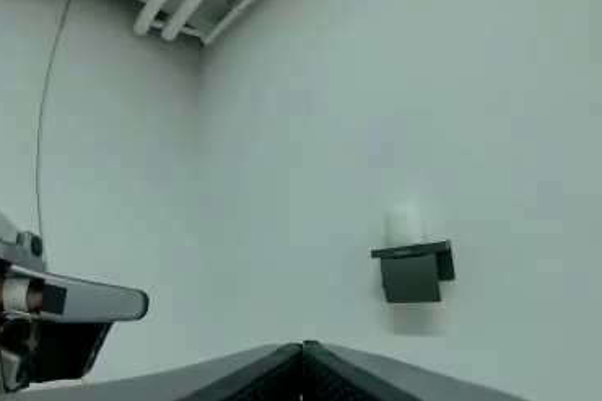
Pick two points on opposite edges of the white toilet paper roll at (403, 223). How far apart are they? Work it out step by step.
Physical size ~ 9.9 cm
Edges: (403, 202), (403, 245)
Size in pixels = 245 - 202 = 43 px
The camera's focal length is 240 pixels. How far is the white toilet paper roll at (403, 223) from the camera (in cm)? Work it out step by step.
Distance = focal length * physical size / size in pixels = 240 * 9.9 / 43 = 55.3 cm
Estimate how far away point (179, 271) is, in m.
1.113
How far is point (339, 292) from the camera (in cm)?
73.7
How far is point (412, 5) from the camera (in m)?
0.626
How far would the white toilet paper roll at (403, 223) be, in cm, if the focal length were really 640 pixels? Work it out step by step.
Distance = focal length * physical size / size in pixels = 640 * 9.9 / 43 = 147.3 cm
